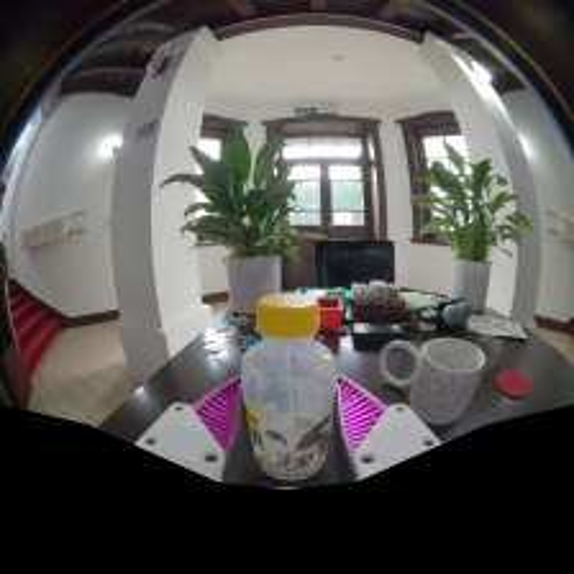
Measured from the camera, the point at (375, 198) is 10.6 feet away.
In terms of distance to the camera, between the point at (252, 365) and the point at (401, 142) the larger belongs to the point at (401, 142).
The point at (306, 270) is at a depth of 12.4 feet.
Going straight from the point at (224, 439) to the point at (306, 270) covers 12.2 feet.
In camera coordinates, the point at (106, 295) has a depth of 7.9 feet.
